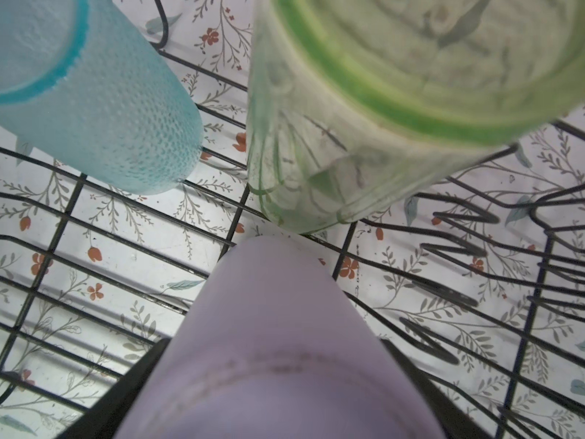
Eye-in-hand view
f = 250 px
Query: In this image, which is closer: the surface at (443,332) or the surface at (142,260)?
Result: surface at (142,260)
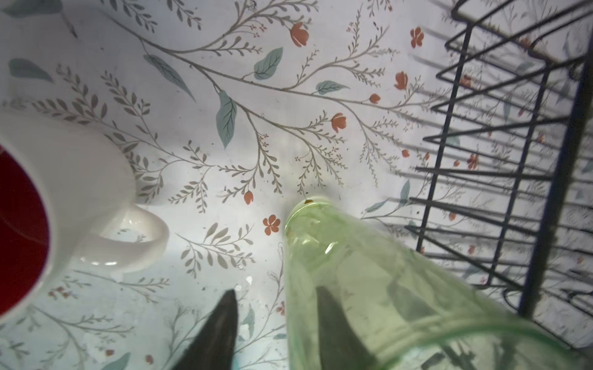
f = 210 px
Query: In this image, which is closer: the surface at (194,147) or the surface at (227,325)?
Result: surface at (227,325)
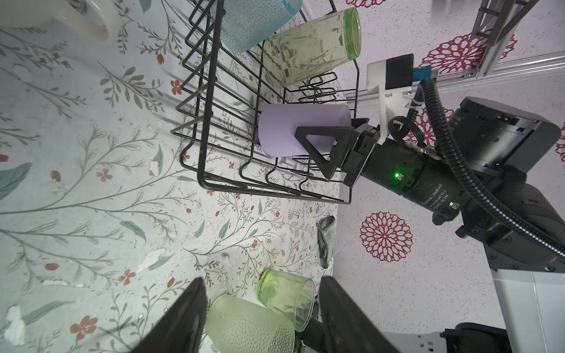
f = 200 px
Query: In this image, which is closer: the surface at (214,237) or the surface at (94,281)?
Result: surface at (94,281)
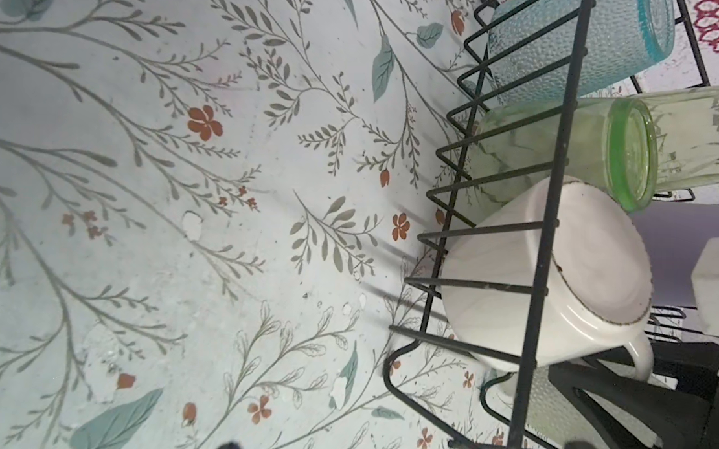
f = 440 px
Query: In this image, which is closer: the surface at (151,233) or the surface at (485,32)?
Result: surface at (151,233)
